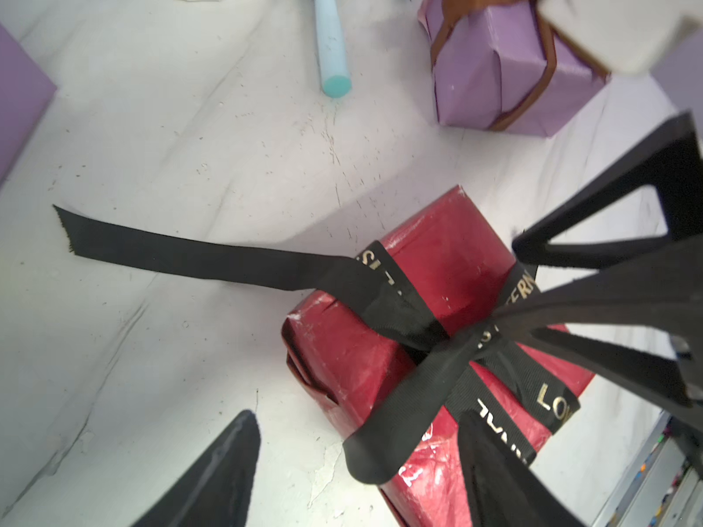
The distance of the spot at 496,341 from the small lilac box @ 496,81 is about 8.0 in.
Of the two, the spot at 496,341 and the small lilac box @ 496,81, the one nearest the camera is the spot at 496,341.
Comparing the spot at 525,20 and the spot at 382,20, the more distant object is the spot at 382,20.
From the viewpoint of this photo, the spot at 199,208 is 8.8 in away.
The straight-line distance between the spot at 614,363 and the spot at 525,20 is 10.3 in.
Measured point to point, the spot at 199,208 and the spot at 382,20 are 10.3 in apart.
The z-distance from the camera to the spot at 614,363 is 4.2 in.
